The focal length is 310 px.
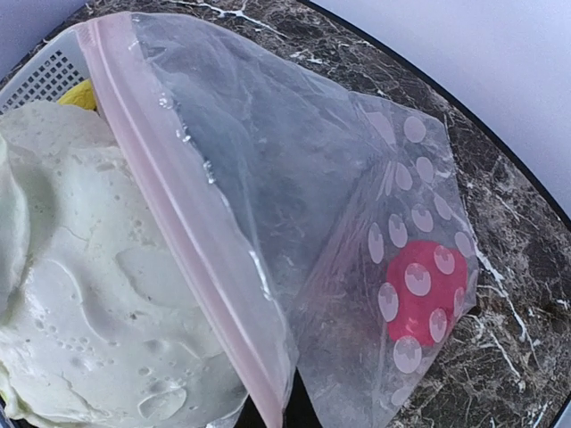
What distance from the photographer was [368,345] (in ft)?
0.84

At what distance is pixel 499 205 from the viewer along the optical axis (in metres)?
0.31

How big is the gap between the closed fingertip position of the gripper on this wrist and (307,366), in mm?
188

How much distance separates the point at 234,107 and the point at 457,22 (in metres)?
0.30

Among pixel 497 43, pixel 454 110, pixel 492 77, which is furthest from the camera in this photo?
pixel 454 110

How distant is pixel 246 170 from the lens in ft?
1.03

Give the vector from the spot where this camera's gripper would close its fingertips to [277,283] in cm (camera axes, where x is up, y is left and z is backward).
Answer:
(-1.2, 0.0, -18.9)

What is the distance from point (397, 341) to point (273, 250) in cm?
14.8

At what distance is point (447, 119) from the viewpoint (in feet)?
1.12

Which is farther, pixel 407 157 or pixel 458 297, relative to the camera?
pixel 407 157

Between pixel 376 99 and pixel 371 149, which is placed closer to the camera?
pixel 371 149

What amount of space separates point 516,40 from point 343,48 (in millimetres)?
230

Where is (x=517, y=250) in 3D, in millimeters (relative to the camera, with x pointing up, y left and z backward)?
(-44, -294, -292)

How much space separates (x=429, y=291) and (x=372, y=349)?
0.08 metres

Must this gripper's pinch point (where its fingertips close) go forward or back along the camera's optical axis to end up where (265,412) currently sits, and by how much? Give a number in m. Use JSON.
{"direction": "back", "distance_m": 0.031}

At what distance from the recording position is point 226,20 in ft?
1.32

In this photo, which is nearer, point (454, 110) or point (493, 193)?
point (493, 193)

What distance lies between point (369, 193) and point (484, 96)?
22.9 centimetres

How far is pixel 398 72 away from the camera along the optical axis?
0.36 meters

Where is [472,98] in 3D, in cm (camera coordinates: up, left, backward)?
(16.0, -27.0, -34.3)

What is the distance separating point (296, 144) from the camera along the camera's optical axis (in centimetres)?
32.5

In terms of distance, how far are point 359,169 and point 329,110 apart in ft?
0.27

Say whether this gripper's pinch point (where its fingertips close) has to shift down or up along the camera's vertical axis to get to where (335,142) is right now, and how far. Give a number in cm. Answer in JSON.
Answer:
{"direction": "up", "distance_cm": 13.1}

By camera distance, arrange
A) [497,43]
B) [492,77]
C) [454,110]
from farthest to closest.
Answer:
[454,110] → [492,77] → [497,43]

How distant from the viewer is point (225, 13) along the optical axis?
0.41 m

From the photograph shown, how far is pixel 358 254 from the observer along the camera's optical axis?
28.4 centimetres

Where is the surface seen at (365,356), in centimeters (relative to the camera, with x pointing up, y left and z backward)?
(-13.1, -8.1, -25.4)
